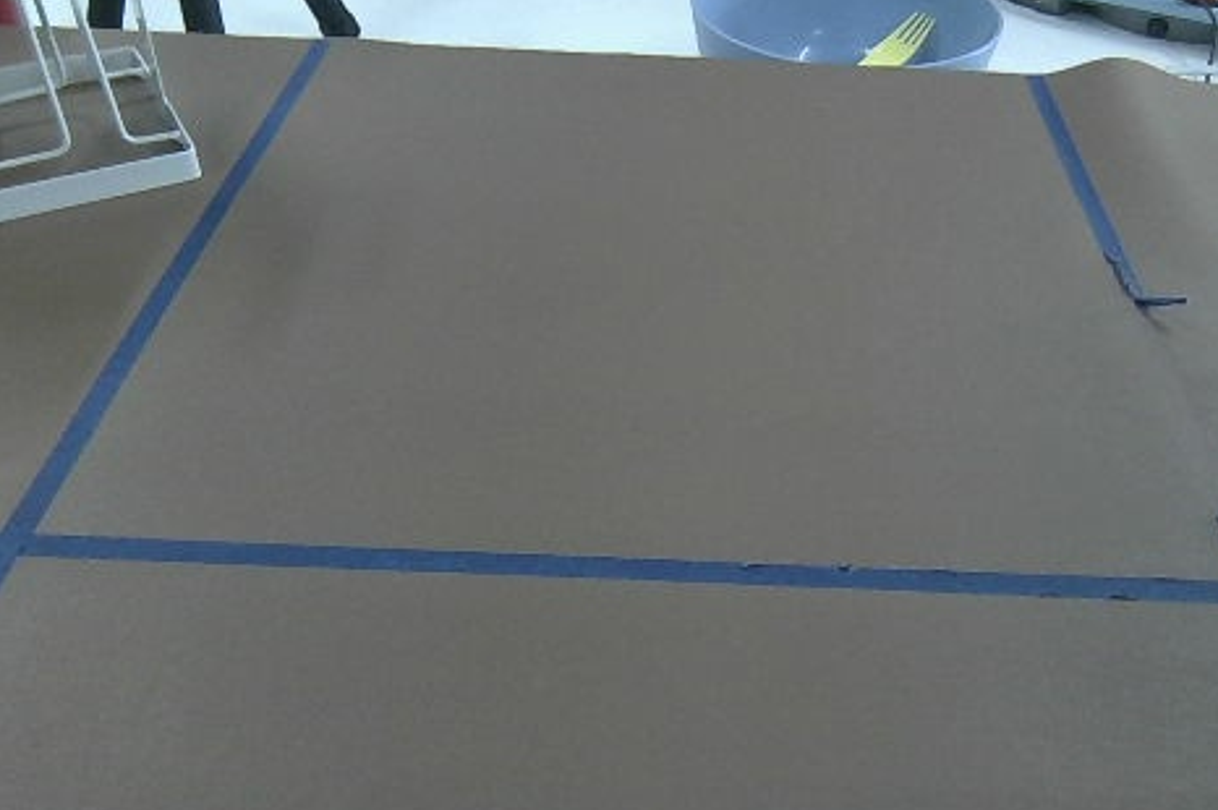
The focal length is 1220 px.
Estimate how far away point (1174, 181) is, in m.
0.599
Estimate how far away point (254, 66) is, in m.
0.649
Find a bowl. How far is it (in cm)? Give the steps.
Location: (814, 3)
Endpoints: (691, 2), (999, 14)
Size in pixels = √((999 - 691)² + (14 - 2)²) = 308 px
True size ≈ 19.8 cm
Depth = focal length · true size / size in pixels = 1220 · 19.8 / 308 = 78.4 cm
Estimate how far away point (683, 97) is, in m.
0.643
